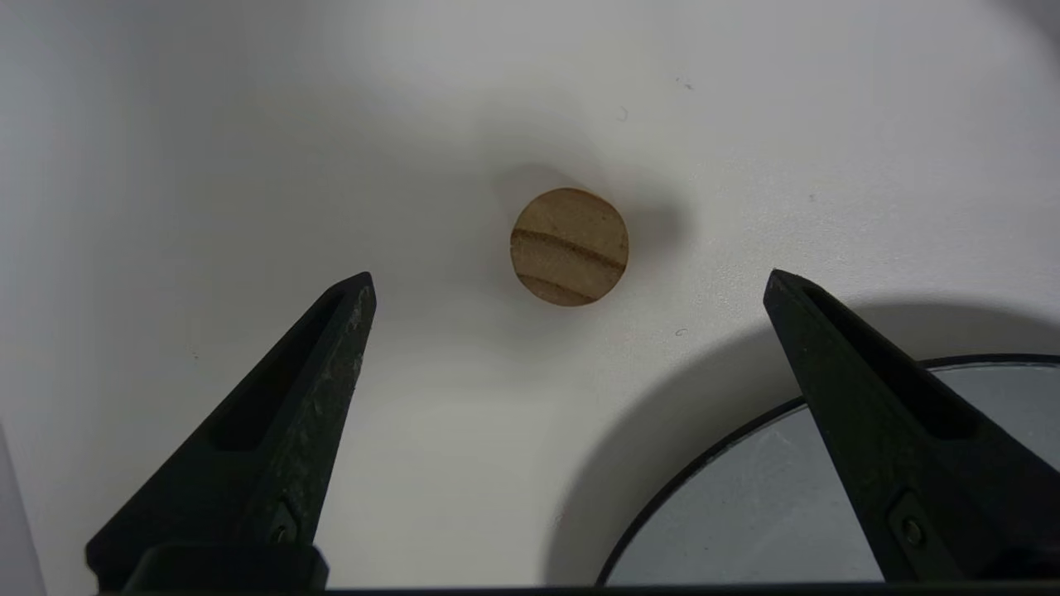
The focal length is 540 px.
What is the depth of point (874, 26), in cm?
14.7
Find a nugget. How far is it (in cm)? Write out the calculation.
Position in the image: (569, 247)
Opposite edges: (516, 221), (623, 274)
Apparent span = sqrt((623 - 516)^2 + (274 - 221)^2) = 119 px
True span ≈ 3.4 cm
Distance = focal length * true span / apparent span = 540 * 3.4 / 119 = 15.4 cm
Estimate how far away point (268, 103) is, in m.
0.170
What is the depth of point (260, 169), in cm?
17.4
